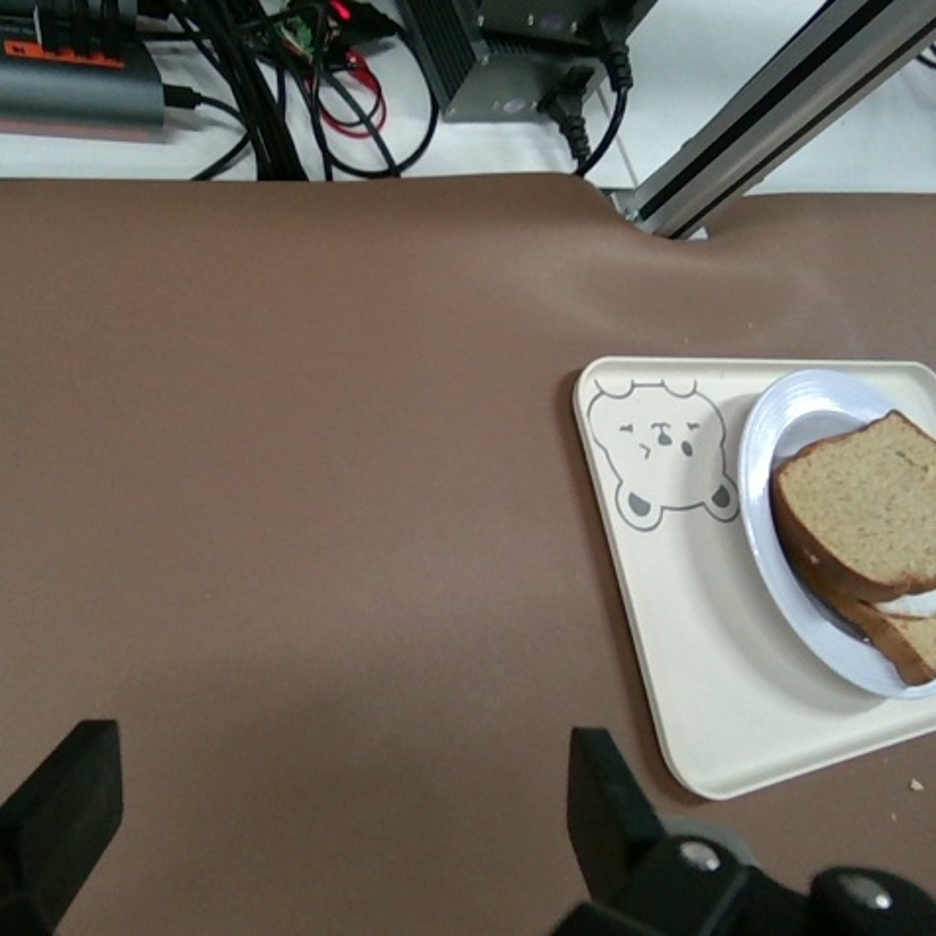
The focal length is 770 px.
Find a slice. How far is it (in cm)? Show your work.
Pixel: (881, 516)
Edges: (861, 429), (926, 591)
Size in pixels = sqrt((926 - 861)^2 + (591 - 429)^2) = 175 px
Physical size: about 10.5 cm
Distance = focal length * physical size / size in pixels = 770 * 10.5 / 175 = 46.2 cm
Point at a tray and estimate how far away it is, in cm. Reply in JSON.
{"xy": [750, 712], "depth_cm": 46.0}
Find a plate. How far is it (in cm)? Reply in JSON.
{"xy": [807, 408], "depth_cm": 49.2}
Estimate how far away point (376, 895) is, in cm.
33.9
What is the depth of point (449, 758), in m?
0.376
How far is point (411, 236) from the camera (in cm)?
49.1
